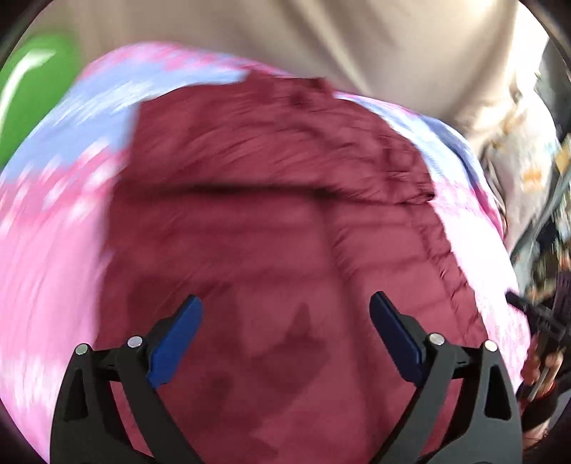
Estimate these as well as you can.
1. Need to know the nearer one: the point at 357,294 or the point at 394,87.
the point at 357,294
2. So is the point at 363,175 further from the camera than 24 inches, would you say? (Y/N)
N
3. In this photo, does the point at 123,180 lie less than 4 inches from the point the shot was taken from? (Y/N)
N
4. Distance between the point at 123,180 and the point at 260,212 please
Measure in inches.
6.2 inches
